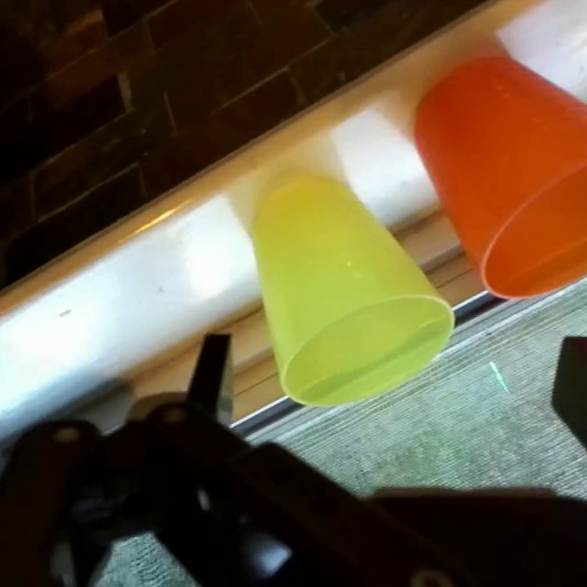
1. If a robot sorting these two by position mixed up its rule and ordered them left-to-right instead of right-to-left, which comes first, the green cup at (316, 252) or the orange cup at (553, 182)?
The green cup.
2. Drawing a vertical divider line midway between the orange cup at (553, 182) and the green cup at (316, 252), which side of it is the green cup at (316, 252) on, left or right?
Left.
